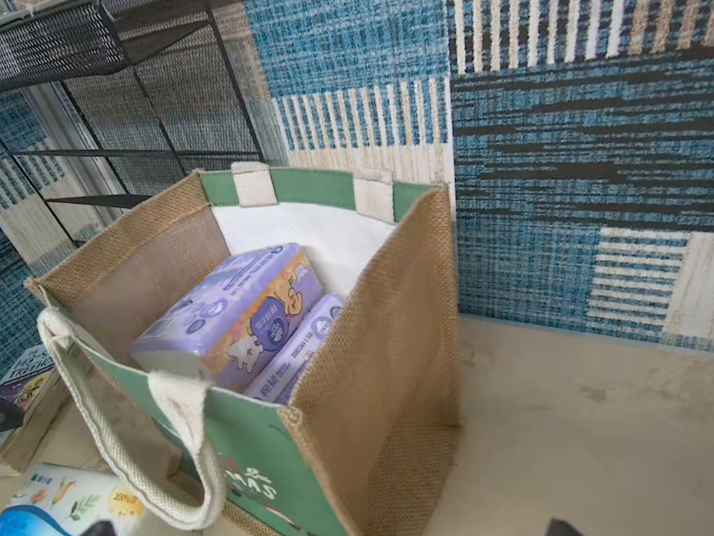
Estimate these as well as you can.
(1) Depth estimate for the blue-white tissue pack at (x=67, y=498), please.
Options: 35 cm | 22 cm
Solution: 35 cm
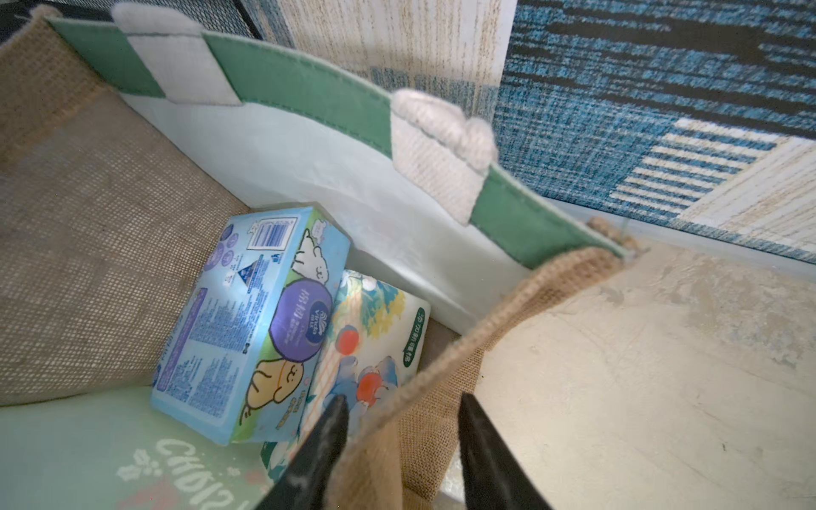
(2) Depth estimate for the bag at (x=171, y=126), please.
Options: 8 cm | 17 cm | 4 cm | 36 cm
Solution: 17 cm
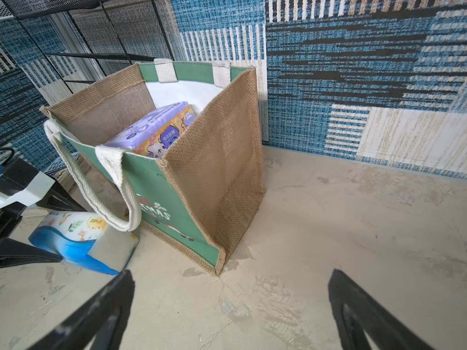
(3) Depth estimate for the white handle at (x=109, y=155), please.
Options: 8 cm | 4 cm | 18 cm | 2 cm
Solution: 18 cm
